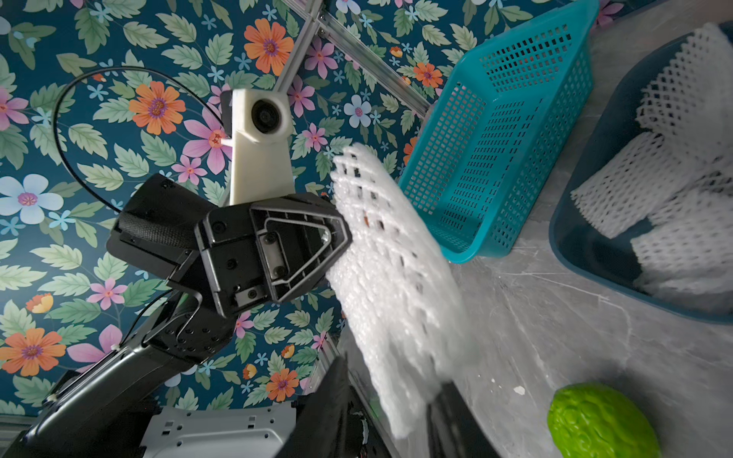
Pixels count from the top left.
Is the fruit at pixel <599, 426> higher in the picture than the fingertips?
No.

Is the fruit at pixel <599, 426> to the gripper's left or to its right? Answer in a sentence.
In the photo, the fruit at pixel <599, 426> is found to the right of the gripper.

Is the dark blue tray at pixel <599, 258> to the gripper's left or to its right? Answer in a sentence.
In the photo, the dark blue tray at pixel <599, 258> is found to the right of the gripper.

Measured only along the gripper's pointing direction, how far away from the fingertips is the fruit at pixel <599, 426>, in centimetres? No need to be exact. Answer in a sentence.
In the gripper's forward direction, the gap from the tips to the fruit at pixel <599, 426> measures 5 centimetres.

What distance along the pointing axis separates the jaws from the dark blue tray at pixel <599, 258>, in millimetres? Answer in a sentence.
In the gripper's forward direction, the gap from the tips to the dark blue tray at pixel <599, 258> measures 182 millimetres.

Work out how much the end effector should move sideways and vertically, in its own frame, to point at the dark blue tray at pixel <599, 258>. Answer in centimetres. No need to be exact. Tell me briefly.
You'd move 25 centimetres right and 7 centimetres down.

